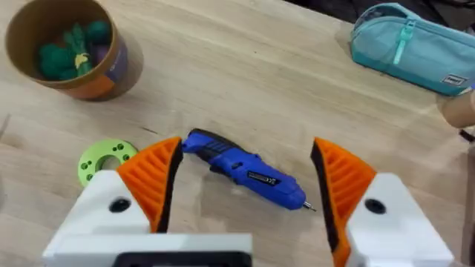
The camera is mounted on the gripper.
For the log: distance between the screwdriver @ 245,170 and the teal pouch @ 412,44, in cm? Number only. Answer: 32.9
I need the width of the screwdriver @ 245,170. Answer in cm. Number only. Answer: 5.1
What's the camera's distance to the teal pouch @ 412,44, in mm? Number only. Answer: 427
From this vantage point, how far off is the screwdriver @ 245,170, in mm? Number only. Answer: 395
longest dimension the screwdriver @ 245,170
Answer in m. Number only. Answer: 0.199
